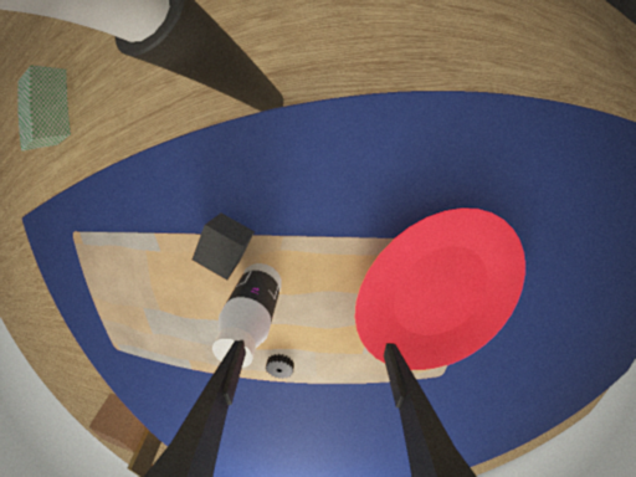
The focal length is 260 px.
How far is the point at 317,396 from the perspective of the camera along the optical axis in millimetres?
335

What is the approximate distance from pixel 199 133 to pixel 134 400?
1.864 feet

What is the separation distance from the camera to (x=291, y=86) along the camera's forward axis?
748 mm

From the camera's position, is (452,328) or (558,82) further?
(558,82)

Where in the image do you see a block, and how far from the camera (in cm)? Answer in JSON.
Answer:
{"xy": [221, 245], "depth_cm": 20.9}

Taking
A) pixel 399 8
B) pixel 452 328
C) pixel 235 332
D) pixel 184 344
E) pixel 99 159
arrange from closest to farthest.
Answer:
pixel 235 332 → pixel 452 328 → pixel 184 344 → pixel 399 8 → pixel 99 159

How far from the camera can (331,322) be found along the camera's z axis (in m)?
0.281

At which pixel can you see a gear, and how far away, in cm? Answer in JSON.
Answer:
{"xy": [280, 367], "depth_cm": 29.2}

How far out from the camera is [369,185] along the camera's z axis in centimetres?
22.8

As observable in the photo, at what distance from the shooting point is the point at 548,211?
0.228 meters

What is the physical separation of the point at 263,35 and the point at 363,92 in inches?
15.74

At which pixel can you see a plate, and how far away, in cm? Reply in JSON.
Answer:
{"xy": [441, 288], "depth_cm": 25.9}

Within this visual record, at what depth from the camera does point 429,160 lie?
218mm

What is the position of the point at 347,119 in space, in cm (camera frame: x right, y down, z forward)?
(2.5, -10.3, 20.8)

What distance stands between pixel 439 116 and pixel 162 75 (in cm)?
100.2

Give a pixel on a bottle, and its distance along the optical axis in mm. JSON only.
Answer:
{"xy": [249, 311], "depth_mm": 186}

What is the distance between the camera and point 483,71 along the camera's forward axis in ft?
2.250

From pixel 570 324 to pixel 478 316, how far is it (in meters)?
0.276

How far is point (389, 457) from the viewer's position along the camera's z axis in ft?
1.425

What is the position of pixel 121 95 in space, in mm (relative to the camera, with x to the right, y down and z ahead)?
(-808, -589, 731)

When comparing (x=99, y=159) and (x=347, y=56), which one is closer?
(x=347, y=56)
